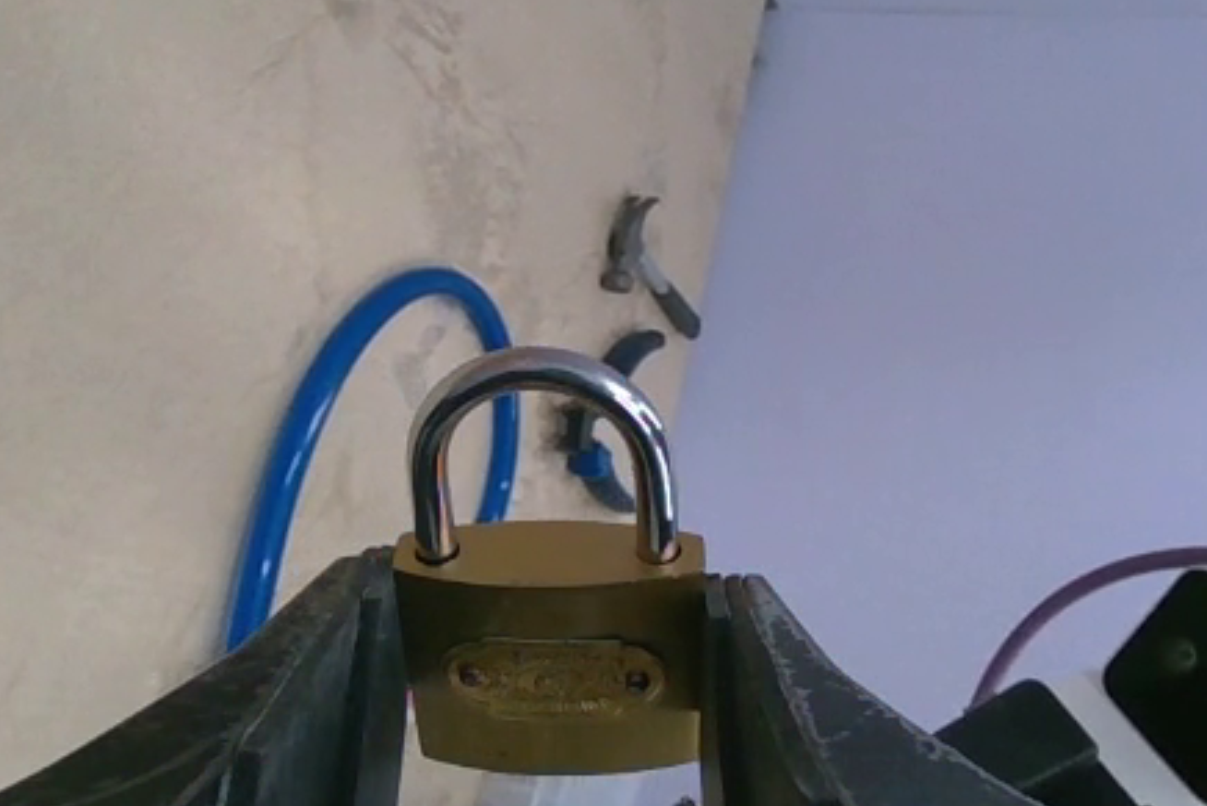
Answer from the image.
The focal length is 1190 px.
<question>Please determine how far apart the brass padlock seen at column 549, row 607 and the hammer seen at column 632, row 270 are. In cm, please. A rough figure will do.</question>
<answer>Looks like 59 centimeters.</answer>
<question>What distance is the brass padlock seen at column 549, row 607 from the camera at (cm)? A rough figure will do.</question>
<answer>Its depth is about 13 centimeters.</answer>
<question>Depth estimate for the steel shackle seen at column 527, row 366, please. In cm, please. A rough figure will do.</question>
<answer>It's roughly 13 centimeters from the lens.</answer>
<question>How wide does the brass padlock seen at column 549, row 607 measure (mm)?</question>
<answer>35 millimeters wide.</answer>
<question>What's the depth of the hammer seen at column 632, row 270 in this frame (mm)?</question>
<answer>Close to 711 millimeters.</answer>
